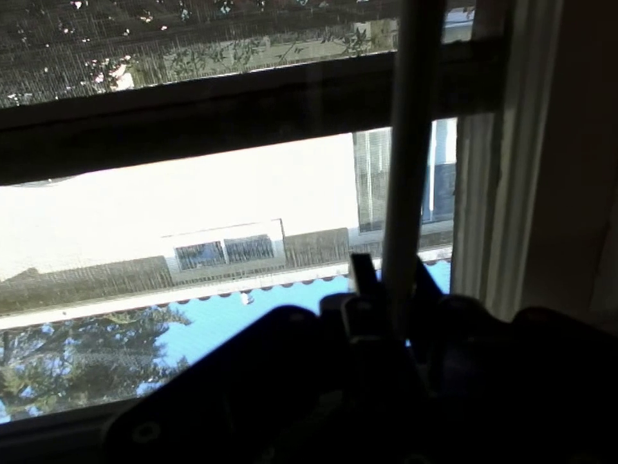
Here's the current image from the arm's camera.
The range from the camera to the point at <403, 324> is 15 cm.
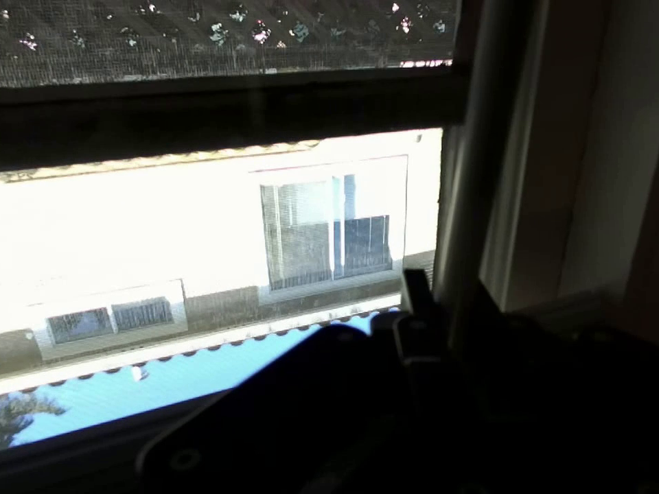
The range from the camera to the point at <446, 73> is 27 cm.
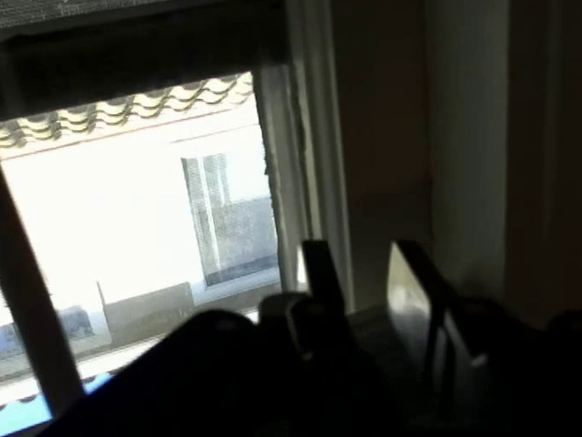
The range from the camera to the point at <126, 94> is 23 cm.
